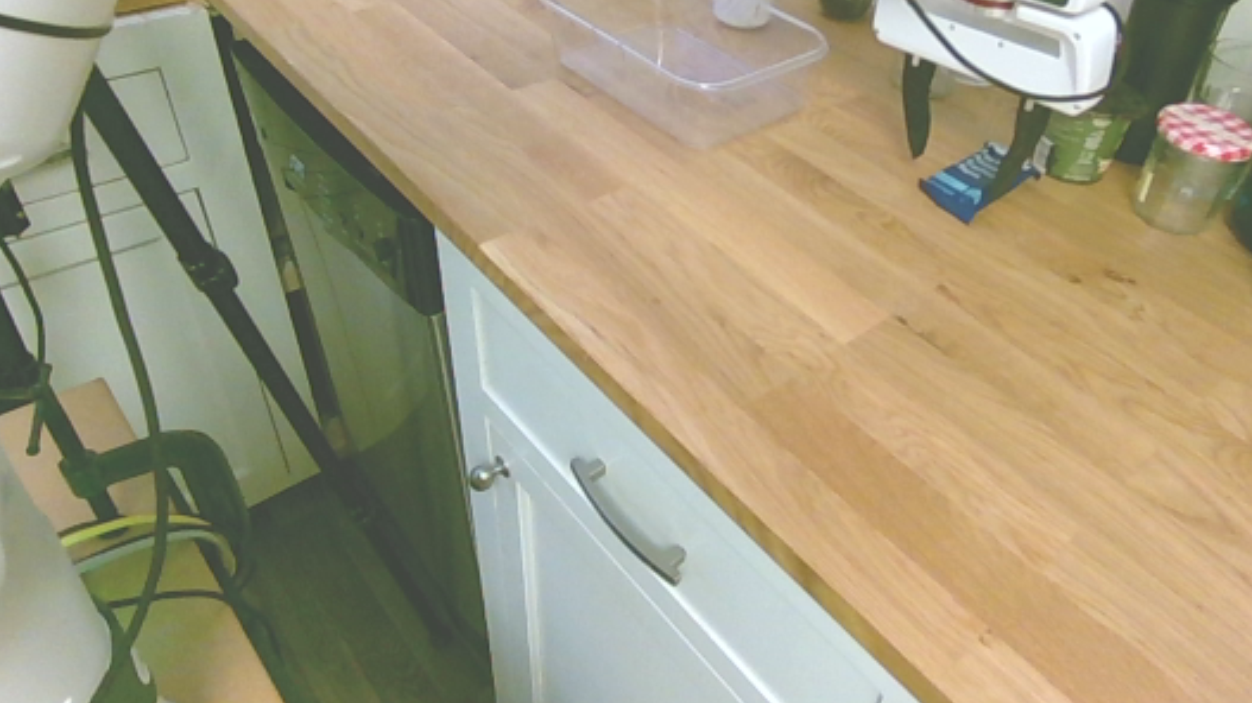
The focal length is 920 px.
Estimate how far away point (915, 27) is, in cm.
75.5
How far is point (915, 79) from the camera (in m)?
0.784
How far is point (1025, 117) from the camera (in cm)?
72.2
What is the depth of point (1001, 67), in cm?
71.2
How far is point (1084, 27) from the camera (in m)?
0.647
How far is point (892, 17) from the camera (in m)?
0.768
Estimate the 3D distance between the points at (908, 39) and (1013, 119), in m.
0.110
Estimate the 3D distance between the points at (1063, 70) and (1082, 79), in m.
0.017
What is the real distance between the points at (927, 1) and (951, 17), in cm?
2.5
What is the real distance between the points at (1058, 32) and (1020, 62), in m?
0.041
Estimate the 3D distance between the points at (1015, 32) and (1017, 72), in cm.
3.0
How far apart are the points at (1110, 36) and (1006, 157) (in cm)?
12.6
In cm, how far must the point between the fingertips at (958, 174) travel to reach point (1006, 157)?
6.2
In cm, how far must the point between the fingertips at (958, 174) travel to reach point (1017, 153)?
7.4
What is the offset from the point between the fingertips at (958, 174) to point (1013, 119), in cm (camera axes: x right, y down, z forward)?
2.6, -3.7, -7.4
